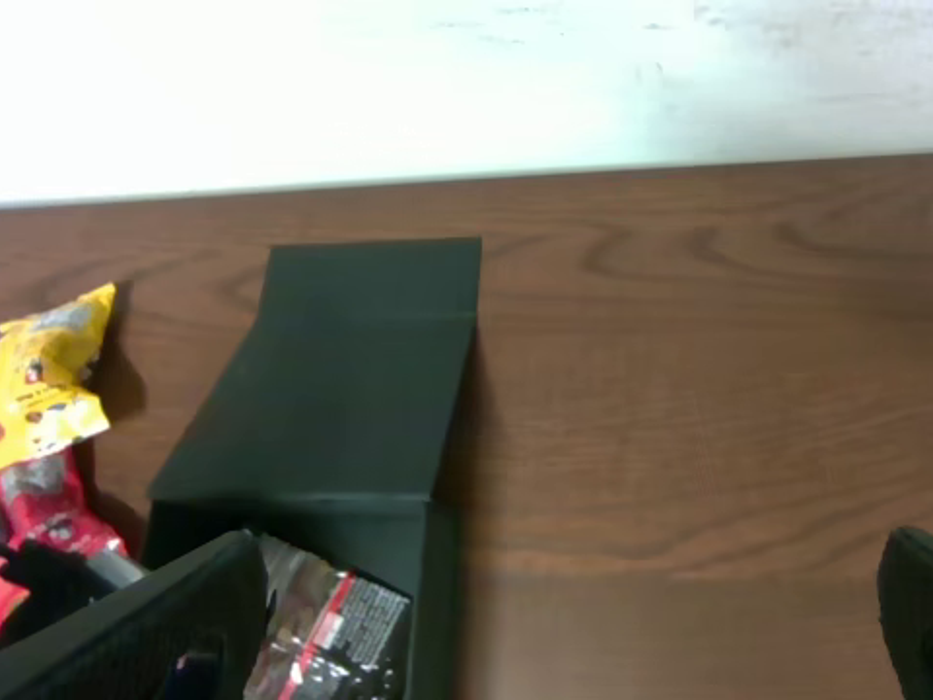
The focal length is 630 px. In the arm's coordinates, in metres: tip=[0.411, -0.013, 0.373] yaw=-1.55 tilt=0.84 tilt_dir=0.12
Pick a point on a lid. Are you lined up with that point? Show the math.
Lid: at (325, 415)
Spot straight below the gripper: (625, 610)
Error right in the image ≈ -0.217 m
Error up in the image ≈ 0.133 m
Image right, in the arm's axes = (cos(yaw), sin(yaw)) = (cos(-1.55), sin(-1.55)) = (0.021, -1.000)
Image up, in the arm's axes = (-sin(yaw), cos(yaw)) = (1.000, 0.021)
Move = error right × image right + error up × image up = -0.217 × (0.021, -1.000) + 0.133 × (1.000, 0.021) = (0.128, 0.220) m
New position = tip + move = (0.411, -0.013) + (0.128, 0.220) = (0.539, 0.207) m
Length of the move = √(0.128² + 0.220²) = 0.255 m
Lined up (within 0.02 m)? 0.255 ≥ 0.02, so no
